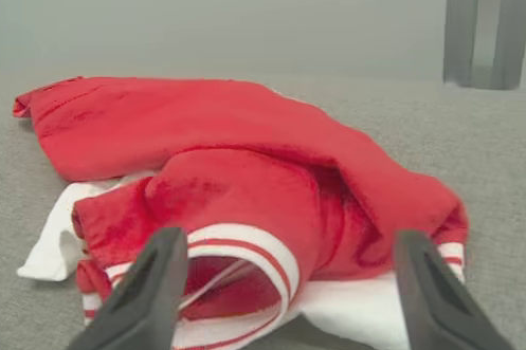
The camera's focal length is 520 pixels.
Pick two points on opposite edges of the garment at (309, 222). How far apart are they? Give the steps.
True size ≈ 21.6 cm
Opposite edges: (48, 222), (467, 222)
Size in pixels = 467 - 48 = 419 px
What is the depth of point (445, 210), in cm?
22.4
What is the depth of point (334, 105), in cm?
38.4
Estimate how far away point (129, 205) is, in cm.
22.1
